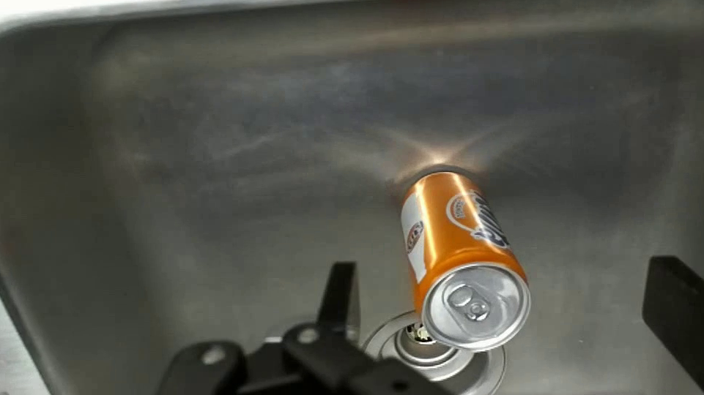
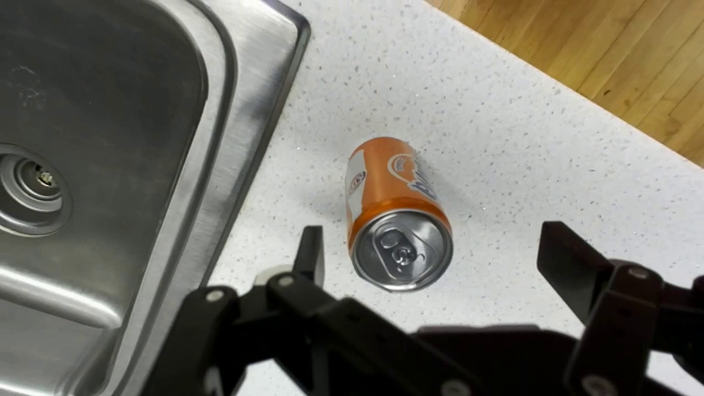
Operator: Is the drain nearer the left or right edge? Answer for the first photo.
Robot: Right
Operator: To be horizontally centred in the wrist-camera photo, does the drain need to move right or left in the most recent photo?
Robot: Right
